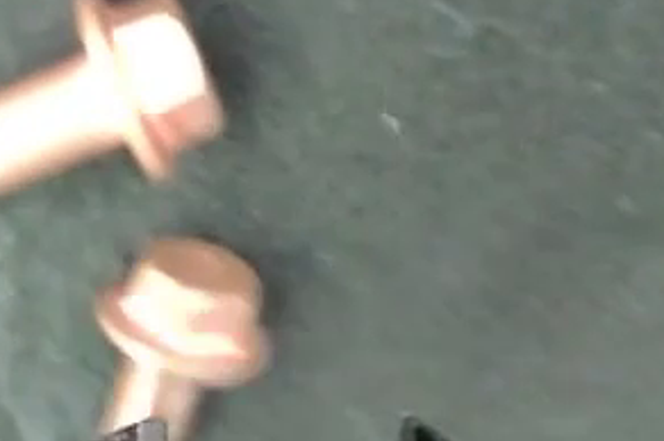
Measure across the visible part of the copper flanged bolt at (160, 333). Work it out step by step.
Actual size ≈ 1.7 cm
Edges: (113, 287), (215, 387)
Size in the image = √((215 - 113)² + (387 - 287)²) = 143 px
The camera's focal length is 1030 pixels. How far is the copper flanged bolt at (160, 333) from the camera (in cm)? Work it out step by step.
Distance = focal length × actual size / size in the image = 1030 × 1.7 / 143 = 12.2 cm
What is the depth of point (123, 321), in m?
0.120
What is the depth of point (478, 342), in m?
0.135
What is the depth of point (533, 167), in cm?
12.6
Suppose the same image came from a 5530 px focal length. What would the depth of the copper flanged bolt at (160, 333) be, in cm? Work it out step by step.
Distance = focal length × actual size / size in the image = 5530 × 1.7 / 143 = 65.7 cm
